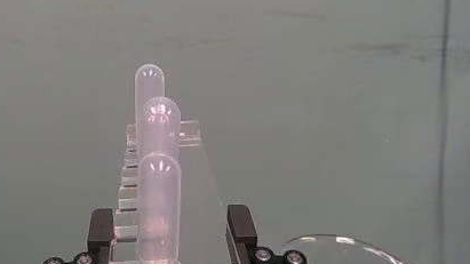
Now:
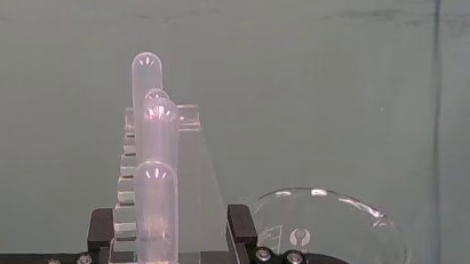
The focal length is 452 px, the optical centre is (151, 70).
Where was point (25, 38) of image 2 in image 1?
[36, 61]
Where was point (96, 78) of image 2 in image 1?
[105, 103]
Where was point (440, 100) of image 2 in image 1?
[447, 134]
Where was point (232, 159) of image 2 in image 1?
[238, 187]
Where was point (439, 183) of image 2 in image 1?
[444, 217]
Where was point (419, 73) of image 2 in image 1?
[426, 107]
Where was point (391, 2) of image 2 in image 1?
[400, 37]
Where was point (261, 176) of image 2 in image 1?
[266, 205]
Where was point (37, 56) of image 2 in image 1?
[47, 79]
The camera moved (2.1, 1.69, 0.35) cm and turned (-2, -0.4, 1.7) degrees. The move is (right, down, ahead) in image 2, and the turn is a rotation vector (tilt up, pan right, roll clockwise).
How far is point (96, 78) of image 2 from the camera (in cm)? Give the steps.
In image 1: (105, 103)
Lens distortion: small
Without the rotation = (105, 103) rotated by (2, 0.4, -1.7) degrees = (109, 88)
Parallax in x = 109 - 96 = 13 px
Pixels from centre = 109 - 151 = -42 px
Depth = (focal length · move right - pixels from centre · move ahead) / parallax = (452 · 2.1 - (-42) · 0.35) / 13 = (949.2 - (-14.7)) / 13 = 963.9 / 13 = 74.1 cm
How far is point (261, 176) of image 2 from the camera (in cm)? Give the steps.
In image 1: (266, 205)
Lens distortion: small
Without the rotation = (266, 205) rotated by (2, 0.4, -1.7) degrees = (272, 185)
Parallax in x = 272 - 261 = 11 px
Pixels from centre = 272 - 151 = 121 px
Depth = (focal length · move right - pixels from centre · move ahead) / parallax = (452 · 2.1 - 121 · 0.35) / 11 = (949.2 - 42.35) / 11 = 906.85 / 11 = 82.4 cm
